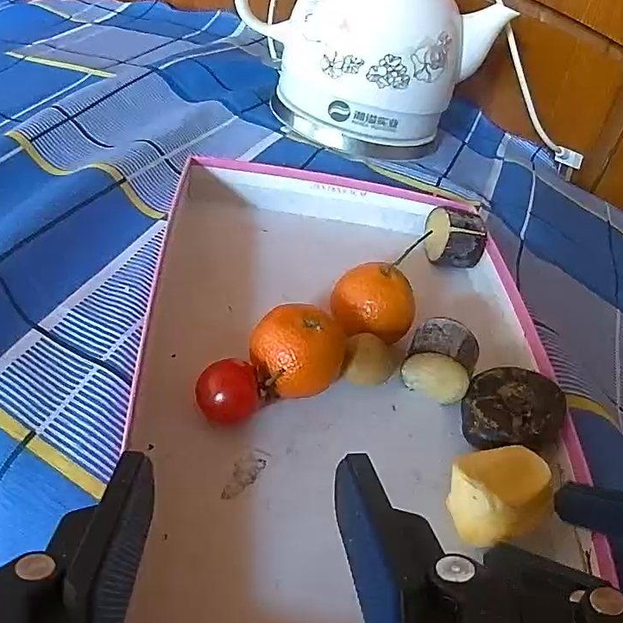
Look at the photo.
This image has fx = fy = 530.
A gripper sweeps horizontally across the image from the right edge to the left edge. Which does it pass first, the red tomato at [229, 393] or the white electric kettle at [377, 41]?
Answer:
the white electric kettle
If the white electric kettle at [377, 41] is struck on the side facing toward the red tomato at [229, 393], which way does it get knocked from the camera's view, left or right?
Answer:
right
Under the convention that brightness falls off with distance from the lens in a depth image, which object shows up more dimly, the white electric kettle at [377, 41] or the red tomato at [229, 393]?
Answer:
the white electric kettle
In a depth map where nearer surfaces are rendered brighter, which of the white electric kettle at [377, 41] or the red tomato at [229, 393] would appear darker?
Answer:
the white electric kettle
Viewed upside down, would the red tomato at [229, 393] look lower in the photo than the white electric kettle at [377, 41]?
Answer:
no
